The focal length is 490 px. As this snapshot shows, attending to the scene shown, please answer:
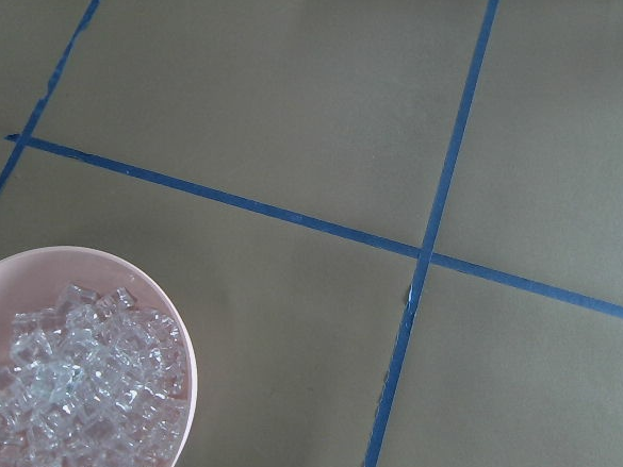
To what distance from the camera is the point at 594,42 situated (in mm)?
488

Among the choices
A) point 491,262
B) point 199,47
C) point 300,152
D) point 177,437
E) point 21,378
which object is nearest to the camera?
point 177,437

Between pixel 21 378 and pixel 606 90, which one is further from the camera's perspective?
pixel 606 90

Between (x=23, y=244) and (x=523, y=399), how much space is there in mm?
460

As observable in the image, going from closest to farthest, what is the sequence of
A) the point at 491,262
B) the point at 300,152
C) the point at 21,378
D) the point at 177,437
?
the point at 177,437, the point at 21,378, the point at 491,262, the point at 300,152

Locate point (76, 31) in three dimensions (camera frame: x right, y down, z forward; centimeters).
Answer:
(-24.6, -21.2, 52.1)

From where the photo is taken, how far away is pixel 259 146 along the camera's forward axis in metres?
0.474

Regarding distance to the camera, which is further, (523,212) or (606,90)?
(606,90)

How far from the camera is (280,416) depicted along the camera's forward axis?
407 mm

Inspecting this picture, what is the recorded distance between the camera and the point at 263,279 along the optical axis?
1.440 feet

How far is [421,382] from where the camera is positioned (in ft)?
1.340

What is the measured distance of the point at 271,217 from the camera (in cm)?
45.4

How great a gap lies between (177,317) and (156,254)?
0.123 metres

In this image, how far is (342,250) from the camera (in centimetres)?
44.2

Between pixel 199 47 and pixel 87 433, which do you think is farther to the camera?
pixel 199 47

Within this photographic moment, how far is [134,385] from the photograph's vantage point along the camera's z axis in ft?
1.245

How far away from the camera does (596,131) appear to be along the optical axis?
0.461m

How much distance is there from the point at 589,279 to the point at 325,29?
0.349 metres

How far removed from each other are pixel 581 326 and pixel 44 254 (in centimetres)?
43.1

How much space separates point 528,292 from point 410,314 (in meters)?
0.105

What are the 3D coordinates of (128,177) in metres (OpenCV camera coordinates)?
(-0.174, -0.054, 0.472)

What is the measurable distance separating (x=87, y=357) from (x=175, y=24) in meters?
0.343

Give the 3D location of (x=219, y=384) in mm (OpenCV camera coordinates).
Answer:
(-77, 127, 416)
